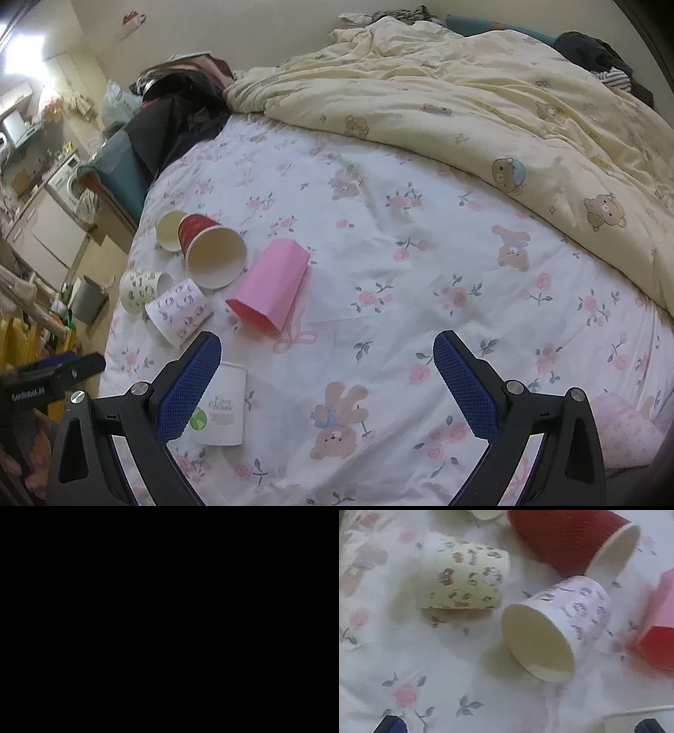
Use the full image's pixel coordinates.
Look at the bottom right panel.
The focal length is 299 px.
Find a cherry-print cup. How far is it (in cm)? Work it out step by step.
Pixel: (465, 578)
Endpoints: (417, 570), (505, 577)
Span in the image = √((505 - 417)² + (577 - 570)²) = 88 px
Physical span ≈ 6.9 cm
Depth = focal length · physical span / span in the image = 299 · 6.9 / 88 = 23.4 cm
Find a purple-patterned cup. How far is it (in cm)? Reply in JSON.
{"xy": [556, 629], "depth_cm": 19.6}
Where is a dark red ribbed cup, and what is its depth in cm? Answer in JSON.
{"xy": [567, 527], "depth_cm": 24.9}
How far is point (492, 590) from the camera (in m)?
0.23
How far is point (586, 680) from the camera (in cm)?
25.6
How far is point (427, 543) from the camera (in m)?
0.21
